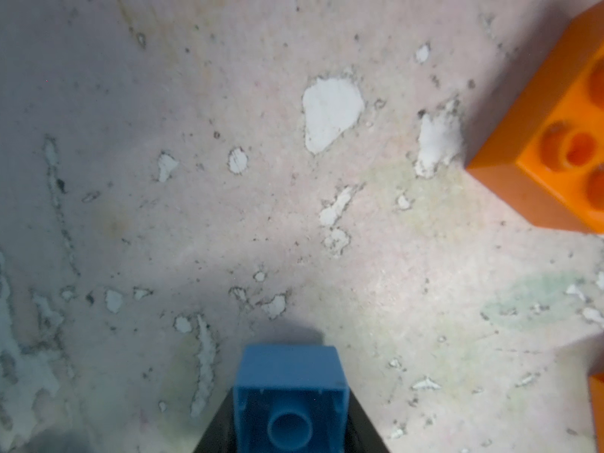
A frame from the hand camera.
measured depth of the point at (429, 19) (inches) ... 3
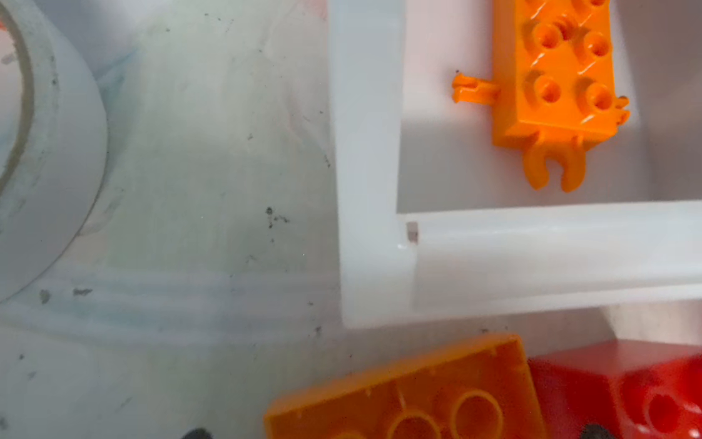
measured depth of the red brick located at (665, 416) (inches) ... 3
